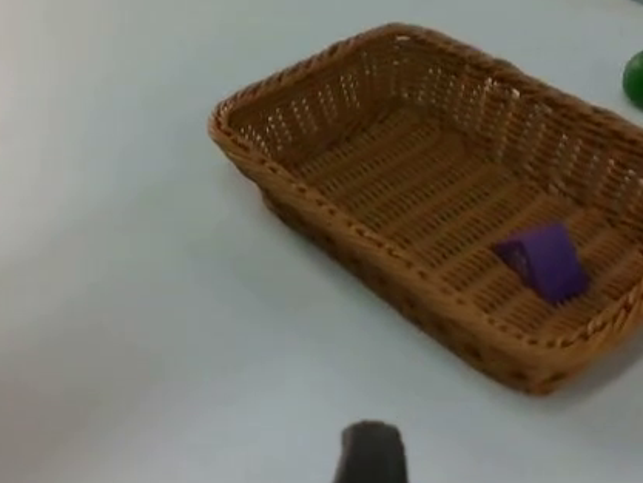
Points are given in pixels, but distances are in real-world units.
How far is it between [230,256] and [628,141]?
257 millimetres

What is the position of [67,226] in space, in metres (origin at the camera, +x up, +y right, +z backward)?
(0.010, -0.169, -0.623)

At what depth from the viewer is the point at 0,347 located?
1.778ft

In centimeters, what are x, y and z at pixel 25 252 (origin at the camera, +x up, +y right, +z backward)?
(-0.7, -19.0, -60.4)

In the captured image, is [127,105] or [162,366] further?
[127,105]

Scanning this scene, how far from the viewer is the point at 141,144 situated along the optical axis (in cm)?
69.1

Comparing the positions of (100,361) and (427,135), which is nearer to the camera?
(100,361)

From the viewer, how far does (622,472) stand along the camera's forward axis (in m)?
0.473

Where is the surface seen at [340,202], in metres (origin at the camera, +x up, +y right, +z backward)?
(0.026, 0.012, -0.625)

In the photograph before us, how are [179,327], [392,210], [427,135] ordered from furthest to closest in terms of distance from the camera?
1. [427,135]
2. [392,210]
3. [179,327]

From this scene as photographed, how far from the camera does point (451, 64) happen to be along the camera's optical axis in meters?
0.666

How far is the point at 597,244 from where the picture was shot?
1.935ft

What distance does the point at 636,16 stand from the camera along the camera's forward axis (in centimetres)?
82.3

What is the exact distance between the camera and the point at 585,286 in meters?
0.555

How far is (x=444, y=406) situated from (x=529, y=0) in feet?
1.556

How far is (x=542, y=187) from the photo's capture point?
0.633m

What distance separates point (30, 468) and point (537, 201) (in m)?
0.355

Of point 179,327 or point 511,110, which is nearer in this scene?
point 179,327

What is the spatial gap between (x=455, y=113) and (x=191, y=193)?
0.196m

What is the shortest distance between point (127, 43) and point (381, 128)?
253mm

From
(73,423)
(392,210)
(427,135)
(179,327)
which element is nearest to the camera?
(73,423)

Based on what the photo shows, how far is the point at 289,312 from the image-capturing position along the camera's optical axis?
1.834ft

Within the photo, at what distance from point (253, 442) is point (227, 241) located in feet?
0.526
